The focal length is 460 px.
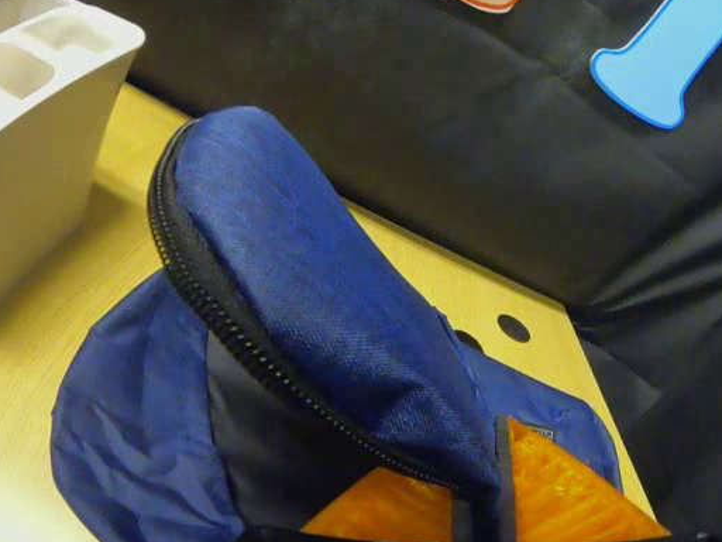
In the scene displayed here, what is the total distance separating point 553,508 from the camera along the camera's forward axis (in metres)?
0.084

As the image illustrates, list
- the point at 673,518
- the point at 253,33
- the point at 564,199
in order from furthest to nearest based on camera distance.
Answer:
1. the point at 673,518
2. the point at 564,199
3. the point at 253,33

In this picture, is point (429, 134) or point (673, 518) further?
point (673, 518)

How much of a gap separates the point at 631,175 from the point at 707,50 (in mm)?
219

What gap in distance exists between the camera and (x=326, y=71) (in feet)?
1.549

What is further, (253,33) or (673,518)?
(673,518)

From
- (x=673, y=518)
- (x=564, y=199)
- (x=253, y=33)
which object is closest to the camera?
(x=253, y=33)

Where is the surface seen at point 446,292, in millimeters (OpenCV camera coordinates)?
(101, 30, 534)

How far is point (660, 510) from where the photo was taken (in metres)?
0.631

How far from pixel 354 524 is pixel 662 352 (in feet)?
2.555

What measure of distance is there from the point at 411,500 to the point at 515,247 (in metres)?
0.535

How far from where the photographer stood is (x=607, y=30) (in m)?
0.381

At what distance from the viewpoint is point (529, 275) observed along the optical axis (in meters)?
0.610

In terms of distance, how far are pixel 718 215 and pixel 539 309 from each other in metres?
0.318

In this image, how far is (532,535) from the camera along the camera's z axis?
7.6cm

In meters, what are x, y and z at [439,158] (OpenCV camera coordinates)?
(0.091, -0.152, 0.521)

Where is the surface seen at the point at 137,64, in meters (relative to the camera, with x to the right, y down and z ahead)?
(-0.325, -0.288, 0.495)

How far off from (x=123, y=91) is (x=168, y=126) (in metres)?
0.110

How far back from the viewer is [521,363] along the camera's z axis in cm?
49.1

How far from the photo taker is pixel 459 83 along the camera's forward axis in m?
0.458

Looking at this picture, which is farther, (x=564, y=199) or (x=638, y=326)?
(x=638, y=326)

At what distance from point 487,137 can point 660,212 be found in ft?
0.909

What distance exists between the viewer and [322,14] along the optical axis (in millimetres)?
428
